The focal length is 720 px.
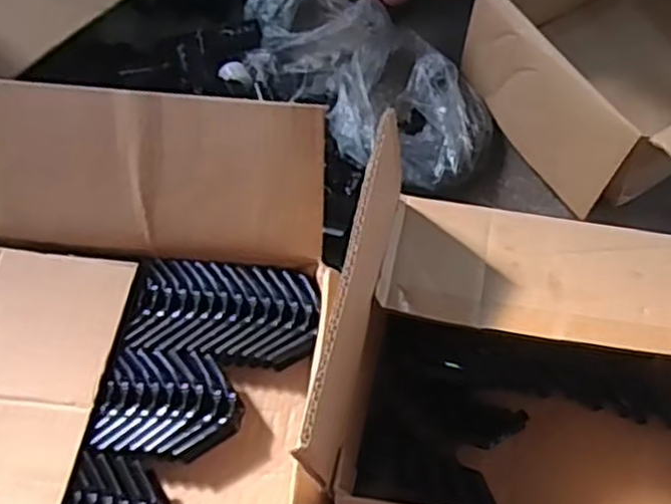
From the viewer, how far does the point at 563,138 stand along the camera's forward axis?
76.0 cm

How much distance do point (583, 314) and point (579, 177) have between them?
0.802ft

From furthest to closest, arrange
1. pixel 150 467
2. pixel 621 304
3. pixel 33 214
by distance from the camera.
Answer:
pixel 33 214 → pixel 150 467 → pixel 621 304

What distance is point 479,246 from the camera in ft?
2.059

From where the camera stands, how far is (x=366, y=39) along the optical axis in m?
0.899

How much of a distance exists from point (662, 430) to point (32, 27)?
0.790 metres

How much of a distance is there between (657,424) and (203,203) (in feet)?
1.549

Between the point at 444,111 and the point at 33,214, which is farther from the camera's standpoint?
the point at 444,111

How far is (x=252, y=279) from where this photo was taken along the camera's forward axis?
2.295 feet

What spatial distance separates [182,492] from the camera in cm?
63.1

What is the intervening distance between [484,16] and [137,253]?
1.480 feet

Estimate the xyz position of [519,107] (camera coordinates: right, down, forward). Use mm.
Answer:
(212, -166, 807)

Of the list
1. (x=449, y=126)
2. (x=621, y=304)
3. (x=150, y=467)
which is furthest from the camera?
(x=449, y=126)

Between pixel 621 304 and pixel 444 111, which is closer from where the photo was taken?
pixel 621 304

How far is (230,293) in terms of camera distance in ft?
2.250

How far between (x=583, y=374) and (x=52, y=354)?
0.475 metres

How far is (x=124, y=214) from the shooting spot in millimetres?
678

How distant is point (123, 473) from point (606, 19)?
785mm

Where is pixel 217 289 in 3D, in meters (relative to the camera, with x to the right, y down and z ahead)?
(-0.102, 0.034, 0.688)

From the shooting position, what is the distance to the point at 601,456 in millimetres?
669

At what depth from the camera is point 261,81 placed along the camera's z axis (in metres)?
0.916

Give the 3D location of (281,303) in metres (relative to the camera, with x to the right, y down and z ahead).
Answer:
(-0.045, 0.047, 0.678)

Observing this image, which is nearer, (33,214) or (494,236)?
(494,236)
